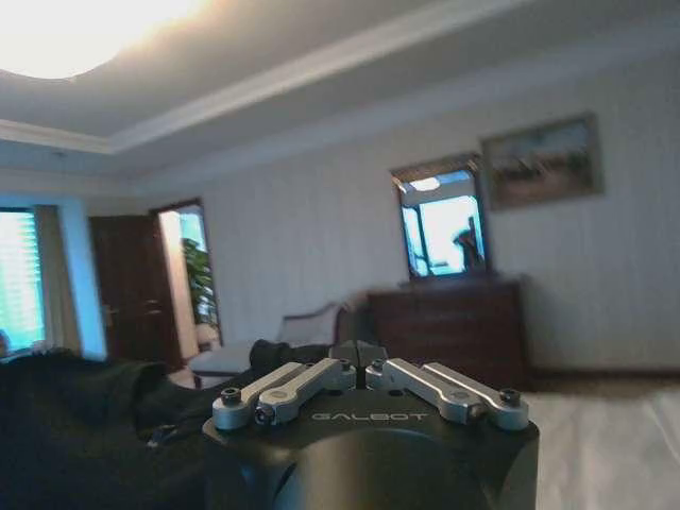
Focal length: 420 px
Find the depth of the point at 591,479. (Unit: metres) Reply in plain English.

In camera coordinates, the point at 591,479 has a depth of 1.03 metres.

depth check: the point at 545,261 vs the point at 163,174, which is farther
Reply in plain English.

In terms of distance to the camera, between the point at 545,261 and the point at 163,174 the larger belongs to the point at 163,174.

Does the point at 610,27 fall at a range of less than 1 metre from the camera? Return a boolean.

false

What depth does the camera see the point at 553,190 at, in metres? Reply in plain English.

The depth of the point at 553,190 is 3.19 metres.

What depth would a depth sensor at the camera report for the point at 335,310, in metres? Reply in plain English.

The point at 335,310 is at a depth of 3.31 metres.

